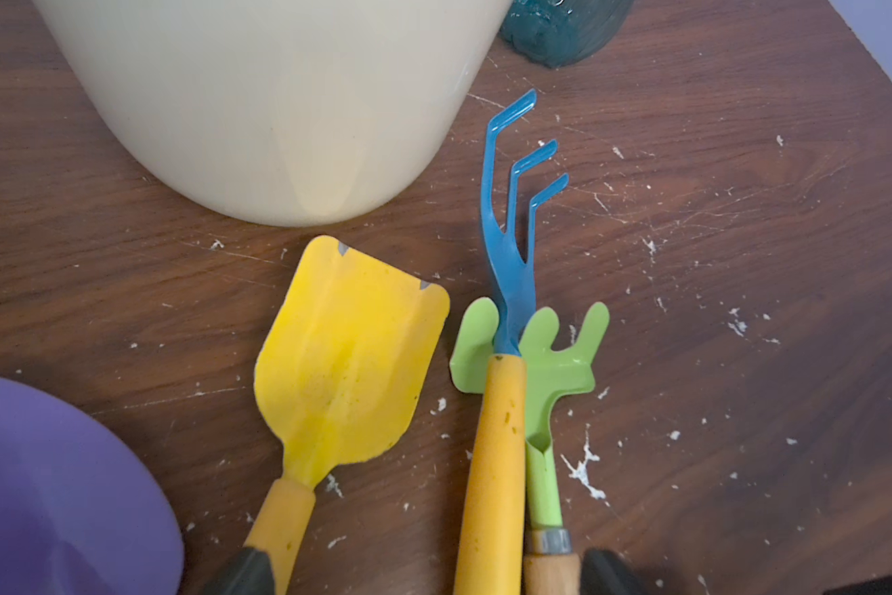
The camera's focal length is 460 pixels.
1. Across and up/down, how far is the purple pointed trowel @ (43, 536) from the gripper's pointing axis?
13.0 centimeters left, 5.2 centimeters down
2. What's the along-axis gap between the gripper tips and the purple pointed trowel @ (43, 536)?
approx. 4.2 centimeters
